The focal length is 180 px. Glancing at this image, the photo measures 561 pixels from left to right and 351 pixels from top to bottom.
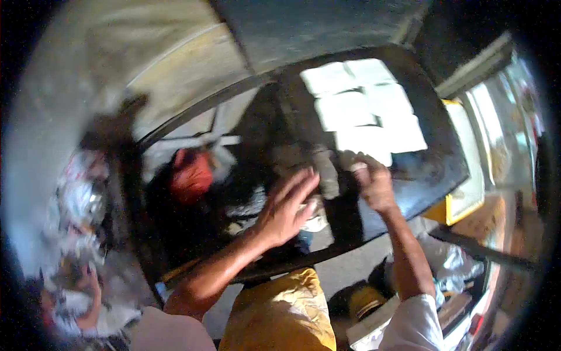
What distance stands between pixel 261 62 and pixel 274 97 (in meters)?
0.208

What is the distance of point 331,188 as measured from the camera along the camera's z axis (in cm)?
41.9

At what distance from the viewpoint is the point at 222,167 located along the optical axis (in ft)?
3.234

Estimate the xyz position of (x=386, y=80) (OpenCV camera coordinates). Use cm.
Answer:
(37.3, -33.1, 45.6)

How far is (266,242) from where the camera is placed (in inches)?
12.35

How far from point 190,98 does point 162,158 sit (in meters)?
0.525

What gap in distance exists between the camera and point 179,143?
763 millimetres

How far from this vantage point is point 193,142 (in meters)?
0.796

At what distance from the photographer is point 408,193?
0.423 metres

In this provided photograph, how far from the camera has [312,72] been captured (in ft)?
1.586

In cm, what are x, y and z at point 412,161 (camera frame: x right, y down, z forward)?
(40.8, -5.1, 42.0)

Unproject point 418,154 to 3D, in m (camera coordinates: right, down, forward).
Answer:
(0.436, -0.073, 0.417)

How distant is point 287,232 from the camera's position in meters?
0.319

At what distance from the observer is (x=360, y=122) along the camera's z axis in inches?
18.04
